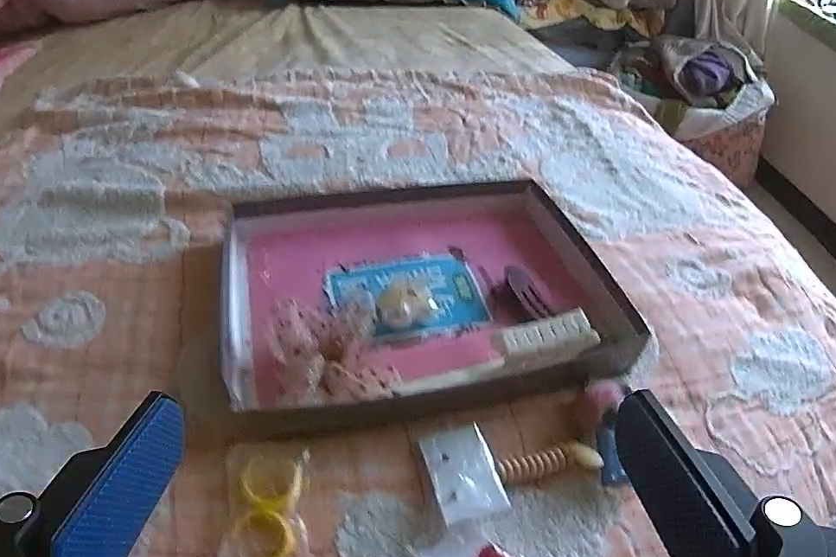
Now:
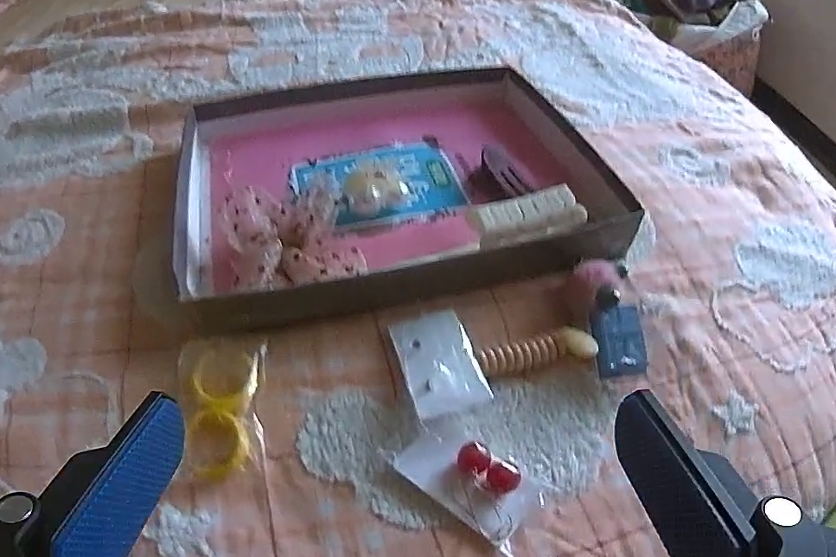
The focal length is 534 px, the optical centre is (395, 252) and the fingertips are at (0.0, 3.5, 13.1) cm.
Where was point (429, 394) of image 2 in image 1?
[454, 503]
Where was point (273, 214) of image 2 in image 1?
[314, 326]
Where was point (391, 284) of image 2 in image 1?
[422, 402]
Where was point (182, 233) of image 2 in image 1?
[228, 338]
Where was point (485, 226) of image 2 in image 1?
[508, 349]
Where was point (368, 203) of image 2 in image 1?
[400, 317]
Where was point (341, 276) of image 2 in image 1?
[378, 394]
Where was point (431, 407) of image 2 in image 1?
[456, 514]
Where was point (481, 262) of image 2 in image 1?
[503, 382]
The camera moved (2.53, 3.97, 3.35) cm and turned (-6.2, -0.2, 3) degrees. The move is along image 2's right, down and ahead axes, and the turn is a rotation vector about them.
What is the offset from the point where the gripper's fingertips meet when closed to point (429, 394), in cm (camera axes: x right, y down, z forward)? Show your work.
In image 1: (454, 503)
Lens distortion: too large to triangulate
Depth ≈ 26.8 cm
Right of the camera ≈ 1.8 cm
Down from the camera ≈ 7.3 cm
Offset = (right, down, depth) - fingertips = (1.8, 7.3, 26.8) - (0.0, 3.5, 13.1) = (1.8, 3.8, 13.7) cm
Between the fingers? no
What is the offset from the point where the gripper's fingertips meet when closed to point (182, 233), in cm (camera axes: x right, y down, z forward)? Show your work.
In image 1: (228, 338)
Lens distortion: too large to triangulate
Depth ≈ 32.6 cm
Right of the camera ≈ -13.7 cm
Down from the camera ≈ -1.3 cm
Offset = (right, down, depth) - fingertips = (-13.7, -1.3, 32.6) - (0.0, 3.5, 13.1) = (-13.7, -4.8, 19.5) cm
Between the fingers? no
